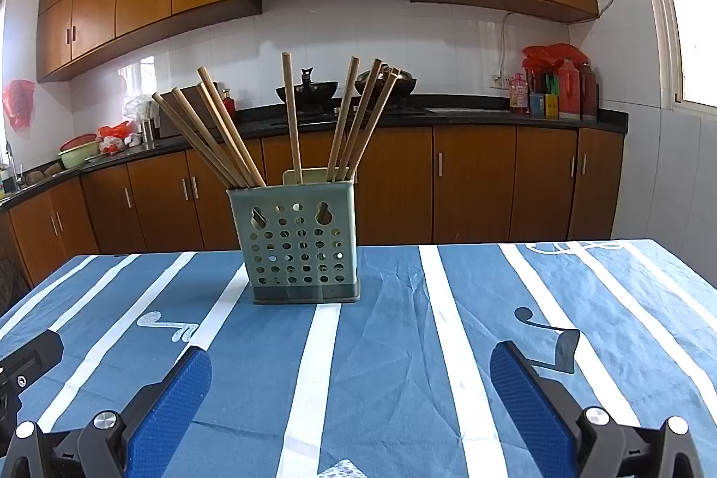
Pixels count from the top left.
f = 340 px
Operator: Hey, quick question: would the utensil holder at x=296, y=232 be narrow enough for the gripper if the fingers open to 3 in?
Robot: No.
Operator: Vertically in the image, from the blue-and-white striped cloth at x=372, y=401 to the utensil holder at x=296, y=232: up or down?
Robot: up
